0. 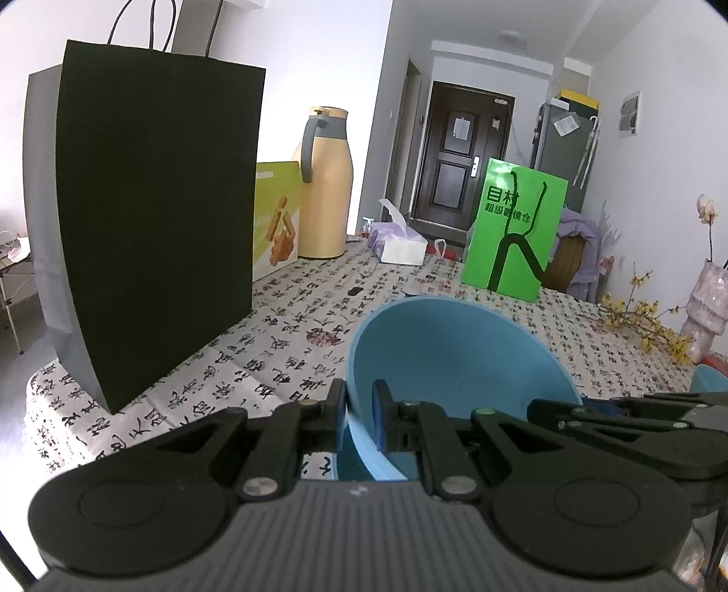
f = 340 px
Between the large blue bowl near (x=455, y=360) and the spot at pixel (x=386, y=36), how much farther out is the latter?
211.2 cm
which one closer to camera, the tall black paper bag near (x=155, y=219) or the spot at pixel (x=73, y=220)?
the spot at pixel (x=73, y=220)
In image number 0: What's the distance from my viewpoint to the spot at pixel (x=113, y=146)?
20.8 cm
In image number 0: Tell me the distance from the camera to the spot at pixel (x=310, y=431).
9.7 cm
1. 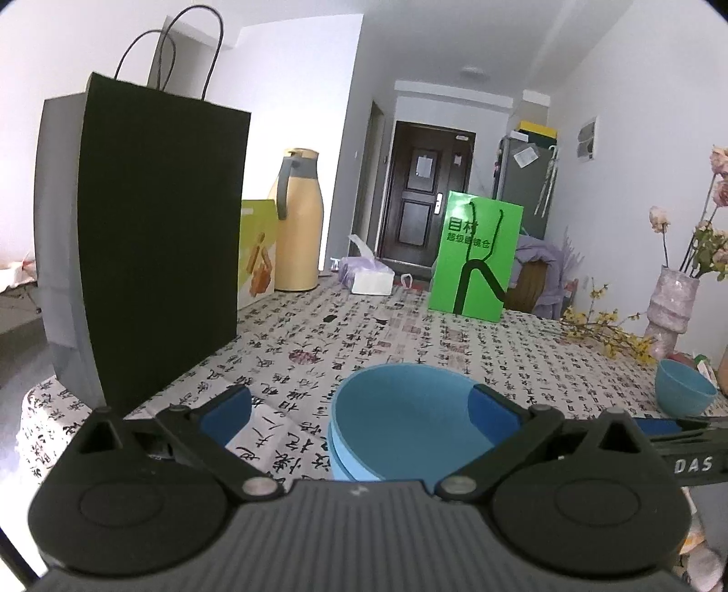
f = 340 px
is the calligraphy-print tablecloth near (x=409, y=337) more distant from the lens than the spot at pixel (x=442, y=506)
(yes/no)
yes
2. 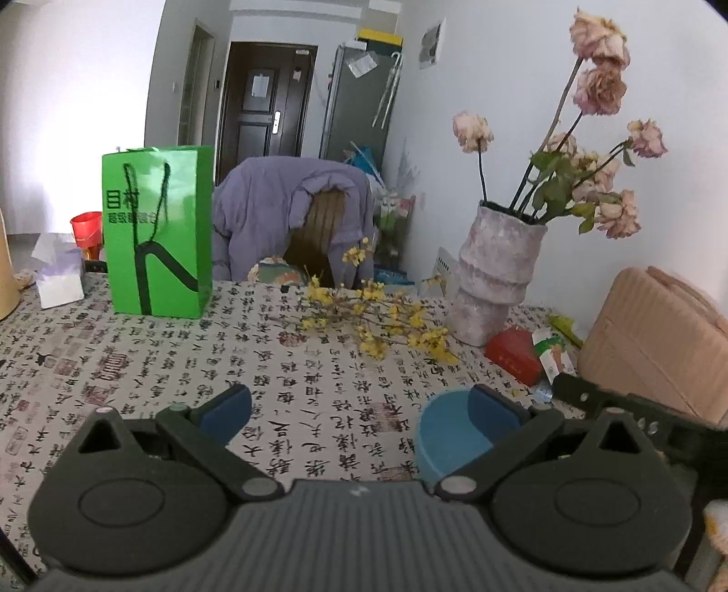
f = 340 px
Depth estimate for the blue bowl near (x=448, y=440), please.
39.2 cm
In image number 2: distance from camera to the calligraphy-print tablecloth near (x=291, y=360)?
50.9 cm
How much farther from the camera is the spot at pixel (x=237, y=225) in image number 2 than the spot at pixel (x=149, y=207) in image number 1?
84.9 cm
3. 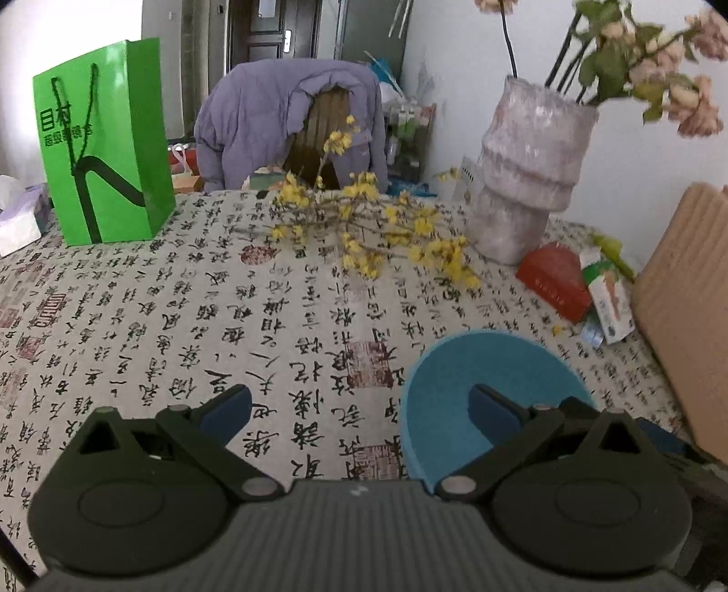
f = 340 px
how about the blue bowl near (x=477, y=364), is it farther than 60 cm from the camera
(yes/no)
no
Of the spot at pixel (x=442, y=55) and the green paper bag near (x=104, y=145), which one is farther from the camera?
the spot at pixel (x=442, y=55)
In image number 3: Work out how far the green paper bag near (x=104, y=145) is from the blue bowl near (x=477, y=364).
50.0 cm
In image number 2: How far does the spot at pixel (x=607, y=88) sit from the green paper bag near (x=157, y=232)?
66.7 cm
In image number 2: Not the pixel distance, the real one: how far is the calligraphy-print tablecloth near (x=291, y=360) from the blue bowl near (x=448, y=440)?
25.9 cm
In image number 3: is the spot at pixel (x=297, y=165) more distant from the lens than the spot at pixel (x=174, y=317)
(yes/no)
yes
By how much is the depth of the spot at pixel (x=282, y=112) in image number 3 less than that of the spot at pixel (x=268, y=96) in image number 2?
319.3 cm
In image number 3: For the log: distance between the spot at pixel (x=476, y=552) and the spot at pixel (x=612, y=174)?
86.0 cm
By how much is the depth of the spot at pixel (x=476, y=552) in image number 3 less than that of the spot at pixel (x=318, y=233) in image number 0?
67.4 cm
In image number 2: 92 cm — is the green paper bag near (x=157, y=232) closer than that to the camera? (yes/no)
yes
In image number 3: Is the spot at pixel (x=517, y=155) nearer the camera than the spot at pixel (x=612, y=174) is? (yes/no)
yes
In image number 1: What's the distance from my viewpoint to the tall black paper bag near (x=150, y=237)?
30.6 cm
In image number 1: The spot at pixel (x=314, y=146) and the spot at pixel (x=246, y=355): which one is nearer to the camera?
the spot at pixel (x=246, y=355)
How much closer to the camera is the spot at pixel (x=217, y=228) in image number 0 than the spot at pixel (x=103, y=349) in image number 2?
5.7 cm
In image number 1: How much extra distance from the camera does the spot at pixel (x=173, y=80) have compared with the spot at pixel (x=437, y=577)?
301.3 cm
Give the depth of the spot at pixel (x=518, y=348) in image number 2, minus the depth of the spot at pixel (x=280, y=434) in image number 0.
49.7 cm
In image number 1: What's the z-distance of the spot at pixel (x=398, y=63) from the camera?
367.1 cm
